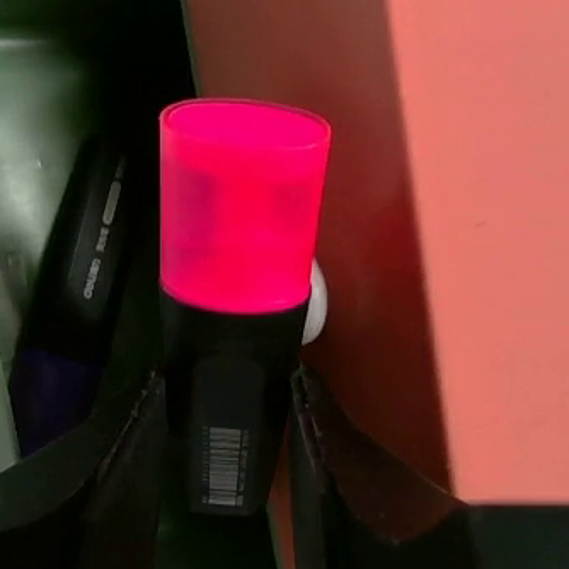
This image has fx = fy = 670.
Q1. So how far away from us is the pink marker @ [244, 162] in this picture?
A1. Approx. 103 mm.

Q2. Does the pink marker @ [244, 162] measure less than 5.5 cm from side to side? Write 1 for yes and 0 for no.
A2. 1

